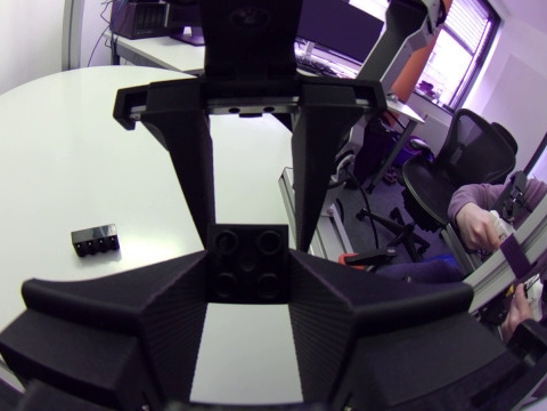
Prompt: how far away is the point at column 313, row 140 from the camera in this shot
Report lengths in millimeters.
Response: 120 mm

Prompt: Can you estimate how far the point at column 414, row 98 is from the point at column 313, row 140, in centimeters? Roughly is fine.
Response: 295 cm

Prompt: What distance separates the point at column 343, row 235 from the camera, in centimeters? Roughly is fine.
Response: 41 cm

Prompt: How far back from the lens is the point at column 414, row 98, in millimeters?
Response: 2377 mm

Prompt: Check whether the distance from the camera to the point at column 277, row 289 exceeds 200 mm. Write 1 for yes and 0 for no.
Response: 0

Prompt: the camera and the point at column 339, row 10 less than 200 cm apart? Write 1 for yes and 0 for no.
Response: 1

